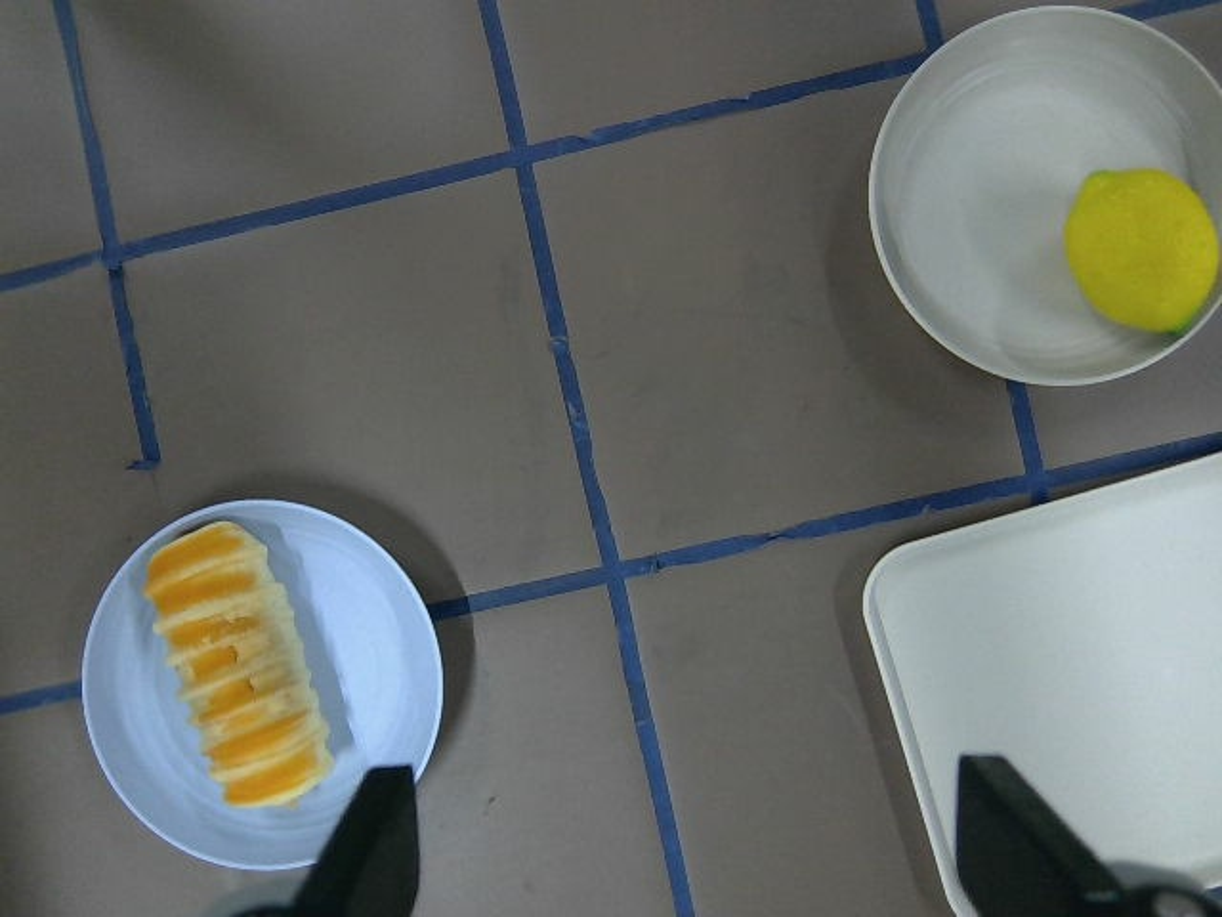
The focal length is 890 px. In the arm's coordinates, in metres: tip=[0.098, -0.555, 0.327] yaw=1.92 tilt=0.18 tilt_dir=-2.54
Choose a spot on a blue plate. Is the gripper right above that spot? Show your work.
Blue plate: pixel (382, 652)
Where the gripper would land: (668, 599)
Error right in the picture: about -0.161 m
Error up in the picture: about -0.027 m
Picture right, in the arm's axes = (cos(yaw), sin(yaw)) = (cos(1.92), sin(1.92)) = (-0.342, 0.940)
Picture up, in the arm's axes = (-sin(yaw), cos(yaw)) = (-0.940, -0.342)
Move = error right * picture right + error up * picture up = -0.161 * (-0.342, 0.940) + (-0.027) * (-0.940, -0.342) = (0.080, -0.142) m
New position = tip + move = (0.098, -0.555) + (0.080, -0.142) = (0.178, -0.697) m
Length of the move = sqrt(0.080^2 + (-0.142)^2) = 0.163 m
Lined up (within 0.02 m)? 0.163 >= 0.02, so no
